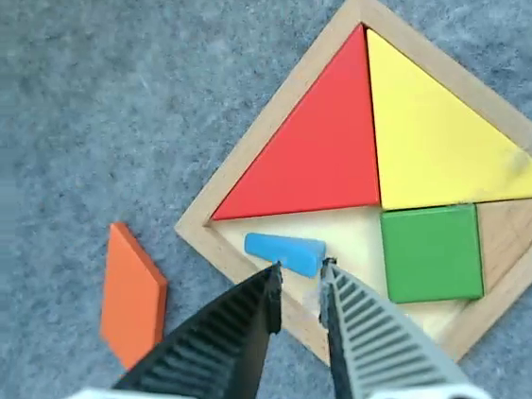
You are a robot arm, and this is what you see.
* **breadth of the green square:** 3.5 cm
* **direct distance the small blue triangle at column 300, row 255–the green square at column 431, row 243:** 5.0 cm
* **Distance (the red triangle at column 316, row 165, the yellow triangle at column 441, row 155):** 4.7 cm
